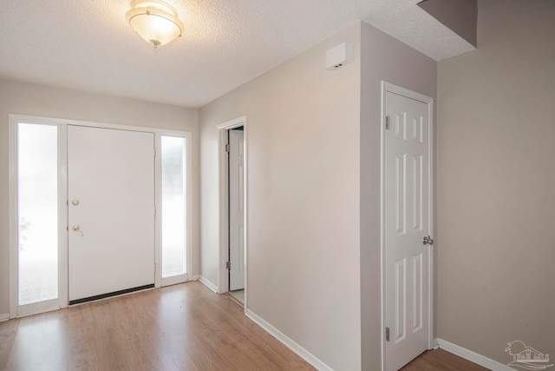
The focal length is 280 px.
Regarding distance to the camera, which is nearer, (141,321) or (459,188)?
(459,188)

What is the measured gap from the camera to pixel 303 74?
7.69 feet

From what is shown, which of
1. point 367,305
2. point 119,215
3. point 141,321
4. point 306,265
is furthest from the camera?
point 119,215

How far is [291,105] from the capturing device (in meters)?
2.46

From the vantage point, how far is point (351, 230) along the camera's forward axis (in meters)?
1.93

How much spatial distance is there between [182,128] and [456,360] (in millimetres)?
4036

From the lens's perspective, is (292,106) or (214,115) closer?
(292,106)

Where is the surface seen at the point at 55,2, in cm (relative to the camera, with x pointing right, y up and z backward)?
(-133, 110, -170)

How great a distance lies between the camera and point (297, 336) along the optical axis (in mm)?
2402

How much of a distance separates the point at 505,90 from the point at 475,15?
0.67 meters

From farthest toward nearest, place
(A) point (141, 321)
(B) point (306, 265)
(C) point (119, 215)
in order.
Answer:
(C) point (119, 215)
(A) point (141, 321)
(B) point (306, 265)

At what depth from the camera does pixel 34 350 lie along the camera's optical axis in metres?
2.45

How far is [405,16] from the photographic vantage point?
184 cm

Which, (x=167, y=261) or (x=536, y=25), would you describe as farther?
(x=167, y=261)

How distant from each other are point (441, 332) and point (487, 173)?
1.43m

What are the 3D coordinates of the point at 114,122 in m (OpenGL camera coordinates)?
(-2.07, 0.79, -3.60)

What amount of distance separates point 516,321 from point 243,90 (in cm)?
316

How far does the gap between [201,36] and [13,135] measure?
2.48 m

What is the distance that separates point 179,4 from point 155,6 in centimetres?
14

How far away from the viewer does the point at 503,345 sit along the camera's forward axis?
2146 mm

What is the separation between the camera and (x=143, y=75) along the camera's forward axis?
2871 millimetres

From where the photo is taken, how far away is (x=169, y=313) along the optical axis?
314 centimetres

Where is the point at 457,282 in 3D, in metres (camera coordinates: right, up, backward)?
(1.53, -0.83, -2.41)
